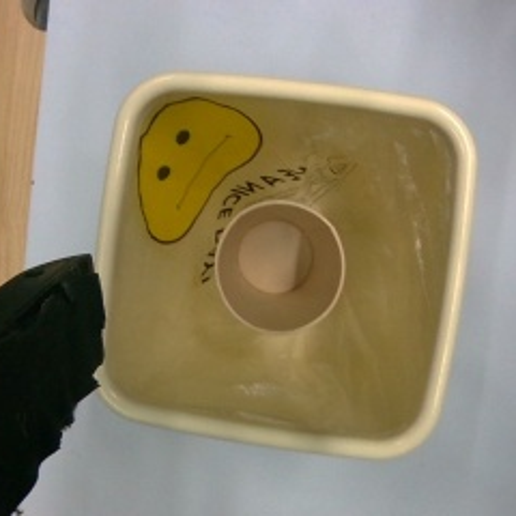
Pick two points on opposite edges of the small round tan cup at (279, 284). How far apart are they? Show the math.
Actual size ≈ 8.4 cm
Edge pixels: (279, 201), (279, 330)
Size in the image = 330 - 201 = 129 px
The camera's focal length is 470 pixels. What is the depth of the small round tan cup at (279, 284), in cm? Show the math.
Distance from the camera = focal length · actual size / size in the image = 470 · 8.4 / 129 = 30.6 cm
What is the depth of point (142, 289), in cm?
24.0
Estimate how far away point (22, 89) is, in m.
0.379
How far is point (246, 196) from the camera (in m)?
0.302
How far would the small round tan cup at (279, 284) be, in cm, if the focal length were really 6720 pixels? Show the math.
Distance from the camera = focal length · actual size / size in the image = 6720 · 8.4 / 129 = 437.6 cm
